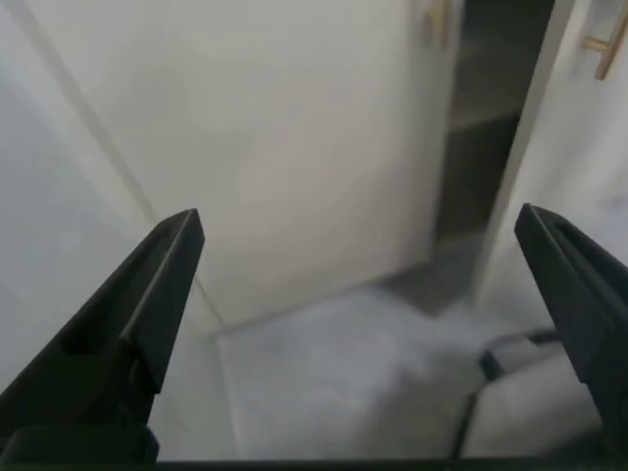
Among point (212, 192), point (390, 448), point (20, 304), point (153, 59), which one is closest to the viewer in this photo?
point (20, 304)

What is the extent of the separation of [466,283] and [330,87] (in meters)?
0.578

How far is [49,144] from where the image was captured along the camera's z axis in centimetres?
39.3

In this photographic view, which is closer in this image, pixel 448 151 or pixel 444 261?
pixel 448 151

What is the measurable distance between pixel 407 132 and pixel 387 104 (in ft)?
0.198

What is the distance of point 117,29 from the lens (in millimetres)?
369

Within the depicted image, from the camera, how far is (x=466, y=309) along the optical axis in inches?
33.50

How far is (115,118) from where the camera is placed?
1.388ft

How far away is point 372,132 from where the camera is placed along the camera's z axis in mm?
531

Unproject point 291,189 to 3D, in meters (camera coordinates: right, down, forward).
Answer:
(-0.029, -0.061, 0.564)

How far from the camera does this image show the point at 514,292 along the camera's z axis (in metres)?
0.869

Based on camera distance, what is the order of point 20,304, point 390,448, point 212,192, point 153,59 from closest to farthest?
point 20,304 < point 153,59 < point 212,192 < point 390,448

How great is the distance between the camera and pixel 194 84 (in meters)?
0.421

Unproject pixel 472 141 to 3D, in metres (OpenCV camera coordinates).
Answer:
(0.240, -0.141, 0.634)

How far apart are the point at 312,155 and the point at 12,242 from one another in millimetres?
324

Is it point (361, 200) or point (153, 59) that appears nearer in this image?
point (153, 59)

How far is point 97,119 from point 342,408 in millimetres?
613

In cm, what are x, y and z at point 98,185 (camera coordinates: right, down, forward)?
(-23.2, -5.4, 47.0)

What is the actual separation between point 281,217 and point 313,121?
15.8 centimetres

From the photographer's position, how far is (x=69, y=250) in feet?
1.240

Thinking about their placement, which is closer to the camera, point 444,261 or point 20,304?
point 20,304

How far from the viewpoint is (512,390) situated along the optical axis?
53.2 centimetres

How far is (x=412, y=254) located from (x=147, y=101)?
0.519 metres
